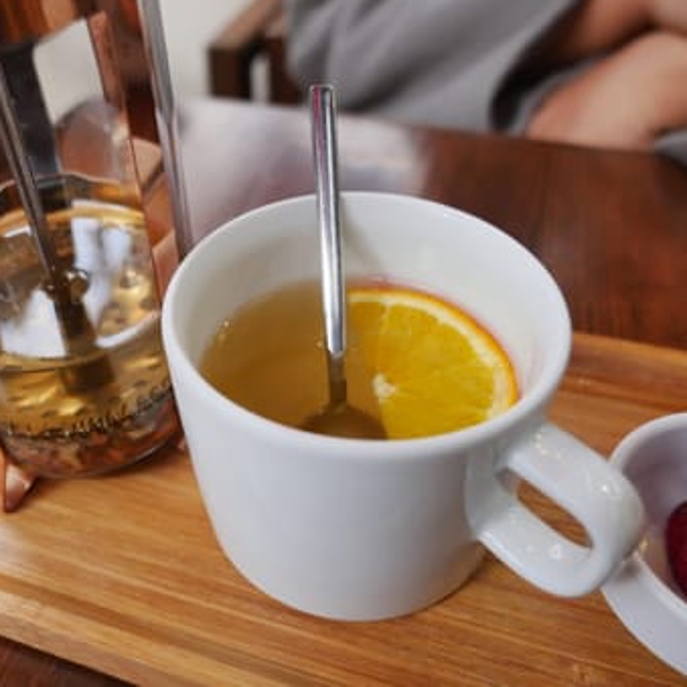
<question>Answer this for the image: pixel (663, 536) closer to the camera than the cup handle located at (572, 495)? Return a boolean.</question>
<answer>False</answer>
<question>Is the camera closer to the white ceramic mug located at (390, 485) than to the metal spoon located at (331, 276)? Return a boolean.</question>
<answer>True</answer>
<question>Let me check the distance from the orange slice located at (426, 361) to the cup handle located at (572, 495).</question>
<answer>Estimated: 2.6 inches.</answer>
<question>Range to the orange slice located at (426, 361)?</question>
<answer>That's 11.3 inches.</answer>
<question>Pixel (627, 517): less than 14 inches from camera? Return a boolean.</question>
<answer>True</answer>
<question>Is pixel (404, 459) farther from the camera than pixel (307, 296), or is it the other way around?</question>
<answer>That's pixel (307, 296).</answer>
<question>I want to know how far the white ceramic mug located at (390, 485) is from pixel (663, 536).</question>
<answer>They're about 3.8 inches apart.</answer>
